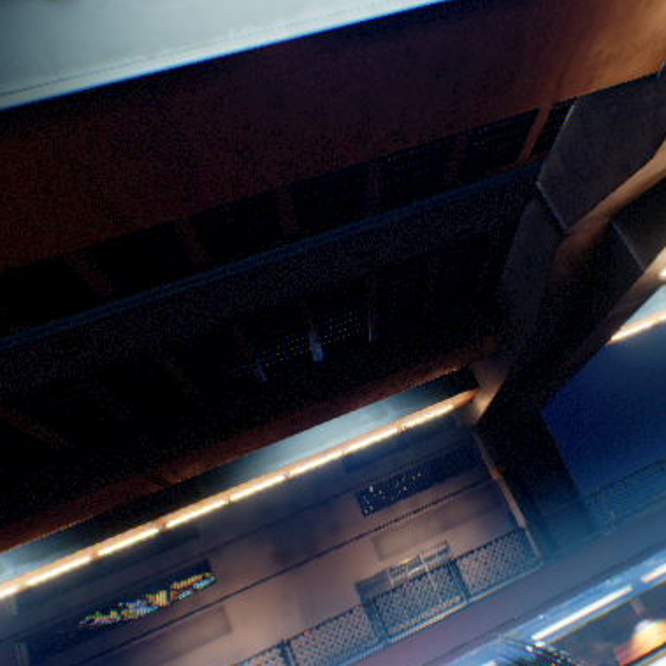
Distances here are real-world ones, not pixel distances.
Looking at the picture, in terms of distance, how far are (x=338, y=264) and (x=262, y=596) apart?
1048 inches

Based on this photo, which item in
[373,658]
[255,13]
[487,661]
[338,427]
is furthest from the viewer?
[338,427]

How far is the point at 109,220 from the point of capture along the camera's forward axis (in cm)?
752

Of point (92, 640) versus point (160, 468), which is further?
point (92, 640)

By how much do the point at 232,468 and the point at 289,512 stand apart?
16.0 meters

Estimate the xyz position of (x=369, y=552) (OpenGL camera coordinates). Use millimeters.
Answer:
(2429, -13895, -34178)

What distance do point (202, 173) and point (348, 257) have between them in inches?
279

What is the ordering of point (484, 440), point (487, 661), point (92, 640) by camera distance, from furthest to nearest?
point (92, 640)
point (484, 440)
point (487, 661)

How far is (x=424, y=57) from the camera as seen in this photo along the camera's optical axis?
696cm

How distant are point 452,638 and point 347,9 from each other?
555 inches

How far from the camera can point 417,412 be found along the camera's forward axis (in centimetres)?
2154

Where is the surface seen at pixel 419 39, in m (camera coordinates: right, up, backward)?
(1.04, 3.31, -6.72)

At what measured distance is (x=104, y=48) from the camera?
6.21m

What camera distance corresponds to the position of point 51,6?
647cm

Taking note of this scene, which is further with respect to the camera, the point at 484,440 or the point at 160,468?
the point at 484,440

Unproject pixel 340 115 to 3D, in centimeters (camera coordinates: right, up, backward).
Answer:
(16, 263, -730)

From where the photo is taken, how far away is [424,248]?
14177 millimetres

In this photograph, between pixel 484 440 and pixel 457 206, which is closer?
pixel 457 206

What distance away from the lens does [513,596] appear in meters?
14.2

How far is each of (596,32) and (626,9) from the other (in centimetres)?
43

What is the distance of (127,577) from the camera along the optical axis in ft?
114

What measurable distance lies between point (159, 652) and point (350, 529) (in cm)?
1297

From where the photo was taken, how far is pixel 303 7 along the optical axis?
6.39 metres
